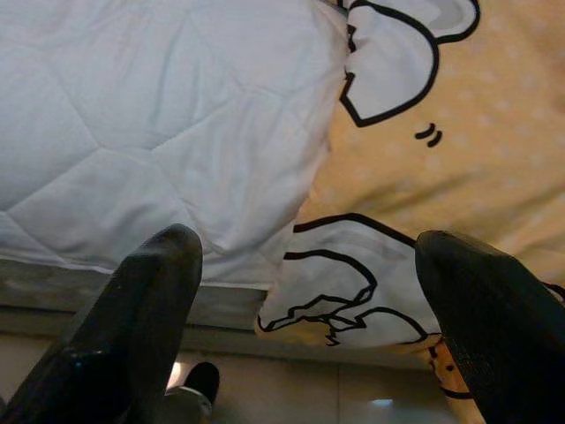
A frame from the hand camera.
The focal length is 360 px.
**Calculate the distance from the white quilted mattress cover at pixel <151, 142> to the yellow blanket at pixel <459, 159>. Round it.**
23 cm

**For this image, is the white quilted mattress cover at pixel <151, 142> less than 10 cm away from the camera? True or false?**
false

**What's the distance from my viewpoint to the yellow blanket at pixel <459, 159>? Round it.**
27 cm

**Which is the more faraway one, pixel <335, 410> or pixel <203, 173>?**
pixel <335, 410>

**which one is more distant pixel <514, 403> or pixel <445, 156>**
pixel <445, 156>

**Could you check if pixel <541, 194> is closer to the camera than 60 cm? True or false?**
true

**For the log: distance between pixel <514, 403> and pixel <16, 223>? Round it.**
33 cm

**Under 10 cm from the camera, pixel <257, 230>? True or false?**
false

